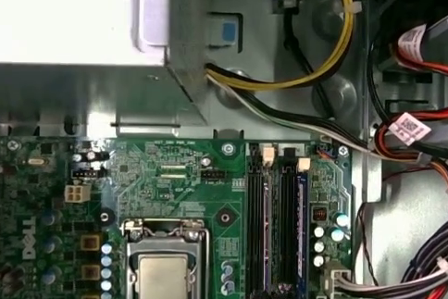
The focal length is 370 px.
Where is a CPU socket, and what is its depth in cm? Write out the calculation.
Location: (166, 251)
Edge pixels: (127, 273), (205, 273)
Span in pixels = 205 - 127 = 78 px
Real span: about 4.7 cm
Distance = focal length * real span / span in pixels = 370 * 4.7 / 78 = 22.3 cm
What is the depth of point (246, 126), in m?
0.240
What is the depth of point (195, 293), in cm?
22.5
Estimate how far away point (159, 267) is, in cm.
22.2
